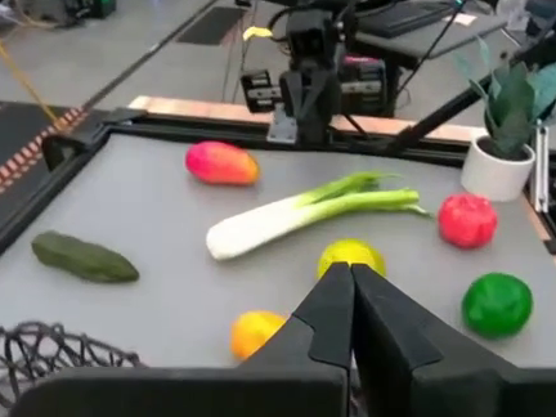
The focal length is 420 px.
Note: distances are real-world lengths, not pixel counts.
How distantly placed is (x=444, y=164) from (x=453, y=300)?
1.050 ft

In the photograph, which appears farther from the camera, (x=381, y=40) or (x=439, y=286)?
(x=381, y=40)

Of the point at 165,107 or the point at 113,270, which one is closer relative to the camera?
the point at 113,270

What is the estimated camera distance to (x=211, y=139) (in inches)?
29.31

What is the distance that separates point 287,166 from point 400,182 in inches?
7.42

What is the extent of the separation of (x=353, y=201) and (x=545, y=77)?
34.0 centimetres

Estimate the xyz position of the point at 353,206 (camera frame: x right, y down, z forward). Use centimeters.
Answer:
(10.7, -0.3, 58.5)

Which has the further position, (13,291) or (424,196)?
(424,196)

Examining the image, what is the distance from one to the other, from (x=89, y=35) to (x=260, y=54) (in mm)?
1606

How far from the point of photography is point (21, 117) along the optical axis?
262.5cm

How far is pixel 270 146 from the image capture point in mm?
740

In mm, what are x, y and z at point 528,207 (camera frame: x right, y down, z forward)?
(396, -1, 629)

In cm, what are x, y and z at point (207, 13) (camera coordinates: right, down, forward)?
(-76.0, -213.6, 463.3)

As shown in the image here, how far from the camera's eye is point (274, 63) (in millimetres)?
3508

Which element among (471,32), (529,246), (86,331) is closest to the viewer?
(86,331)

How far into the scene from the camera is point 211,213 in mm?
596

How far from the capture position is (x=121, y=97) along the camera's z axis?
114.13 inches

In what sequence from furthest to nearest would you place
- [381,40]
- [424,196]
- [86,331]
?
[381,40]
[424,196]
[86,331]

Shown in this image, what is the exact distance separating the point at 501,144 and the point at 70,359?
0.610 meters

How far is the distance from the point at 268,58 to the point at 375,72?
330.6 cm

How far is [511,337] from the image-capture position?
434mm

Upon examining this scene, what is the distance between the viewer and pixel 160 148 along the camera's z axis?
28.99 inches

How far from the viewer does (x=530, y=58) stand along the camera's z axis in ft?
1.960
